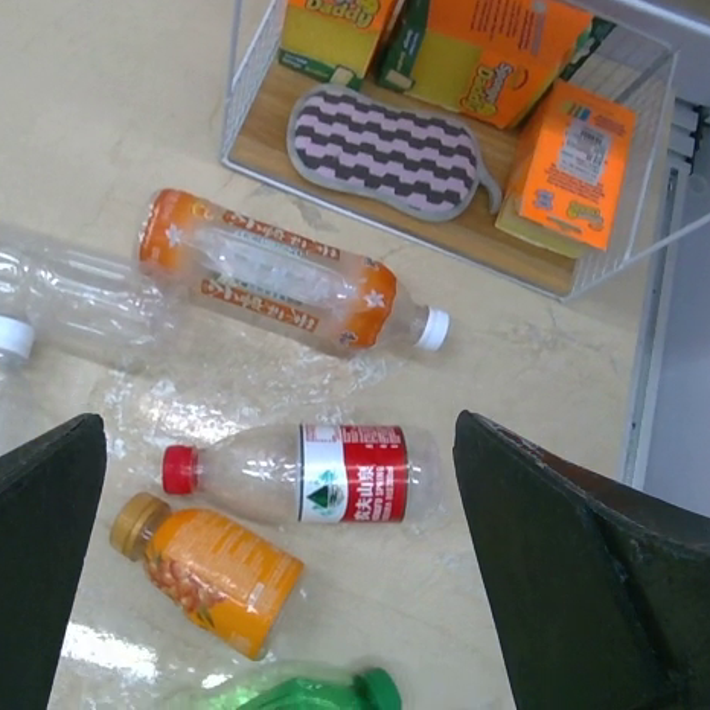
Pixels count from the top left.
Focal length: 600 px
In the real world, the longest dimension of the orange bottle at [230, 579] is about 4.6in.
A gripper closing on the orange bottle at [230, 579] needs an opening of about 2.2in.
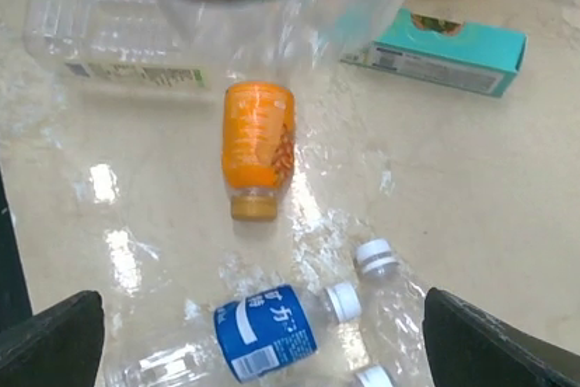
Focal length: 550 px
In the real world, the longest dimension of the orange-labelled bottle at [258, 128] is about 4.6in.
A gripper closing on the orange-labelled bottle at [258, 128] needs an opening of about 2.5in.
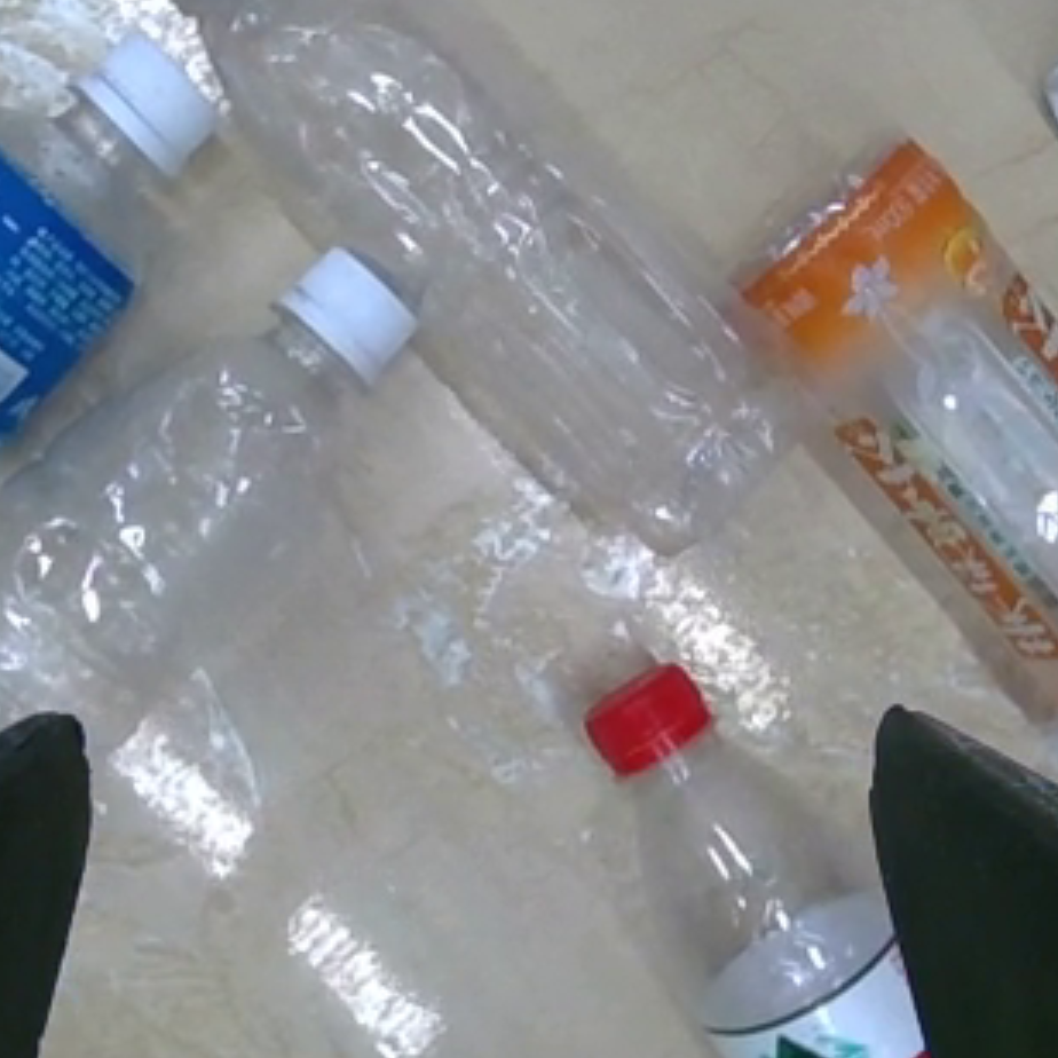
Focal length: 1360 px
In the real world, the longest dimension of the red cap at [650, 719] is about 1.2in.
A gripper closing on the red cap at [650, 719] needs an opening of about 0.8in.
